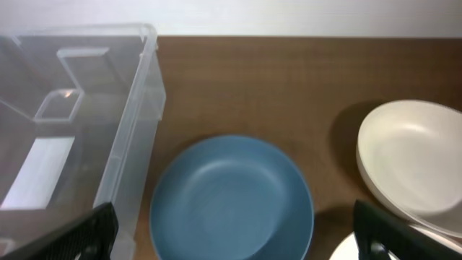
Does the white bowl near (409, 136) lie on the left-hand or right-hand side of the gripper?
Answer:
Right
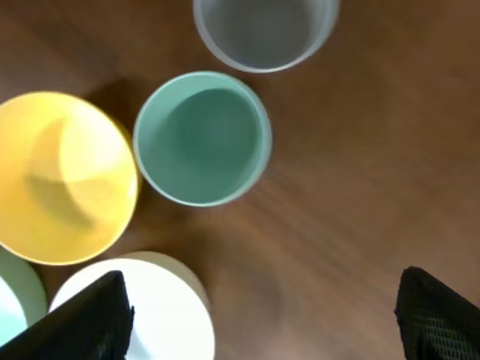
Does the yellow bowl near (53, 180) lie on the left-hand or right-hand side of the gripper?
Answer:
Left
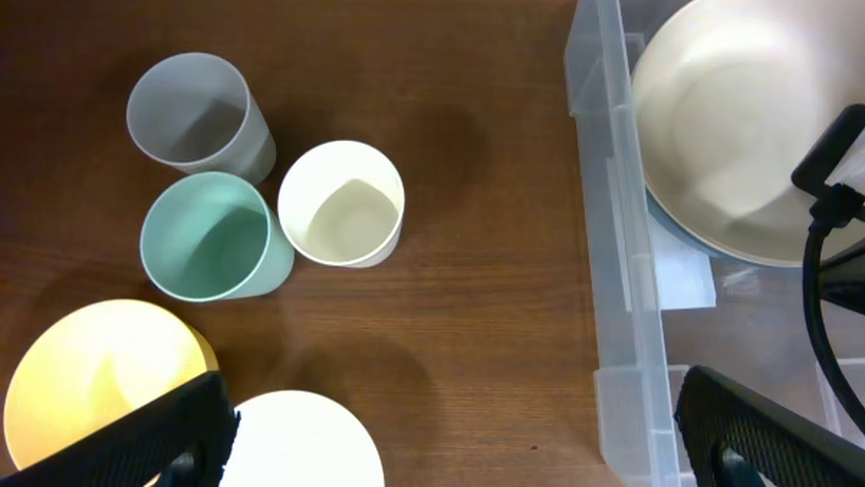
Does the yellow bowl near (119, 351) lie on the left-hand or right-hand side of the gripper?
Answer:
Left
